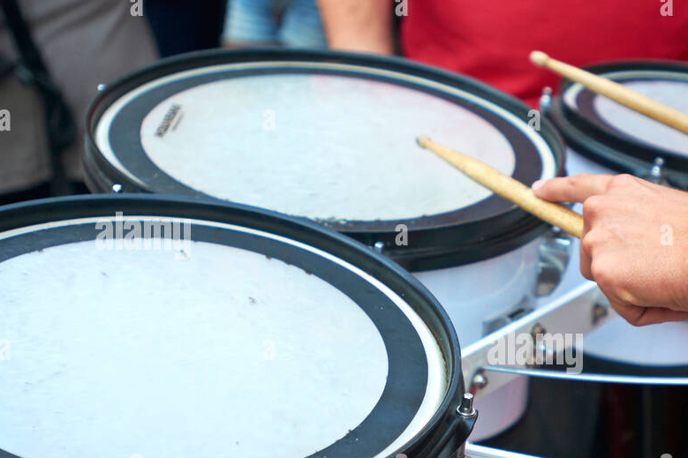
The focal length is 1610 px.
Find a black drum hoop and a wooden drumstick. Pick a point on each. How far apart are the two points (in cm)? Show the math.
Black drum hoop: at (427, 240), depth ≈ 116.3 cm
Wooden drumstick: at (574, 225), depth ≈ 113.9 cm
Offset across the image ≈ 10.6 cm
Depth offset = 116.3 - 113.9 = 2.4 cm
Total distance = √(offset across the image² + depth offset²) = √(10.6² + 2.4²) = 10.9 cm
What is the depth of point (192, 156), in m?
1.230
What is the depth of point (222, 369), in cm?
103.6
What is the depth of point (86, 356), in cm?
102.6
